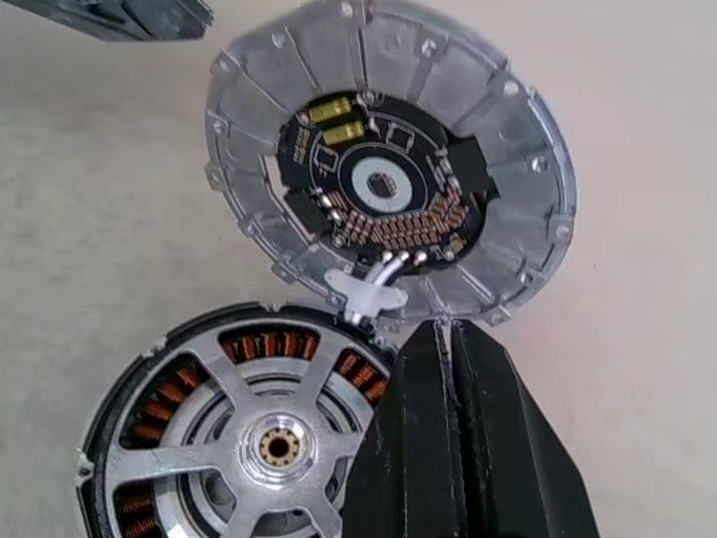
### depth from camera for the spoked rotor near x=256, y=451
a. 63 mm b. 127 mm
b. 127 mm

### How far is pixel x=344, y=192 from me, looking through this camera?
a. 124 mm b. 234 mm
a. 124 mm

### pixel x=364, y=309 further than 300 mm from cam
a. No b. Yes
a. No

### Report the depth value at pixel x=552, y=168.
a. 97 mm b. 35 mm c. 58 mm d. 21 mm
a. 97 mm

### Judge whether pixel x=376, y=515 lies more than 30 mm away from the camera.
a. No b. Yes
b. Yes

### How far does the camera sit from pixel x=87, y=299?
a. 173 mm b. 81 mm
a. 173 mm

